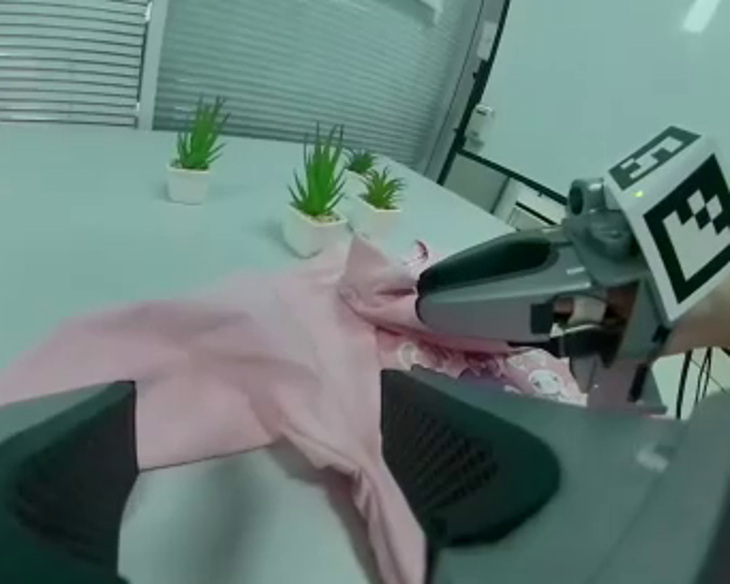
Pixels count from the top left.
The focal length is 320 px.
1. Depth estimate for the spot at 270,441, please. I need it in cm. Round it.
17 cm.
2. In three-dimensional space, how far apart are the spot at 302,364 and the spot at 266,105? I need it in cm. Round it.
78 cm.
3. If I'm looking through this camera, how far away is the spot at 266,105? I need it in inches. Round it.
28 in.
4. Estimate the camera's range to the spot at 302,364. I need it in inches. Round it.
7 in.
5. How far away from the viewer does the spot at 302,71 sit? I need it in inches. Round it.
28 in.
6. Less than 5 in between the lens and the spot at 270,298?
No.
